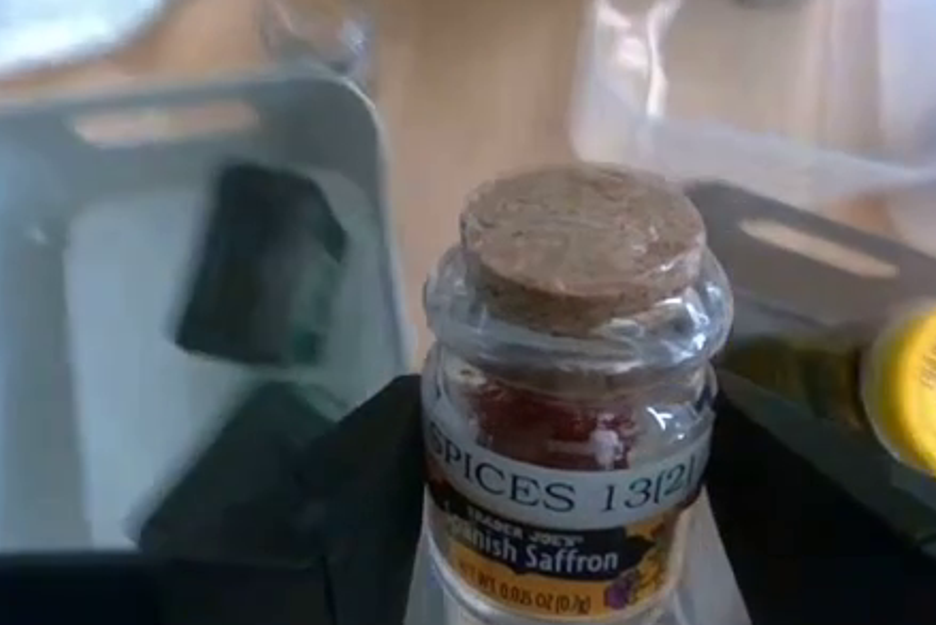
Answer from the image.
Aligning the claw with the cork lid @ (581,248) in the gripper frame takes 0.0 in to the right and 1.2 in up.
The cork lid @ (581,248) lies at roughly 3.3 in from the camera.
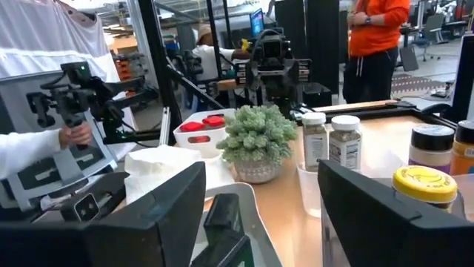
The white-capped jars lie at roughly 17.1 in from the camera.
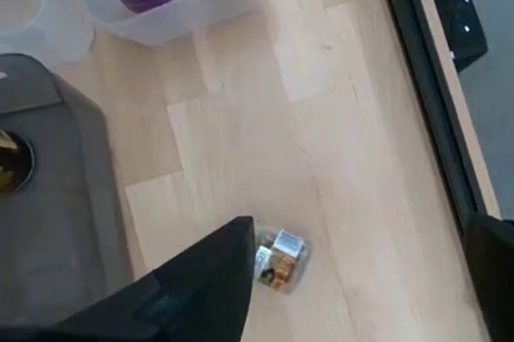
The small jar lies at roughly 11.9 in from the camera.
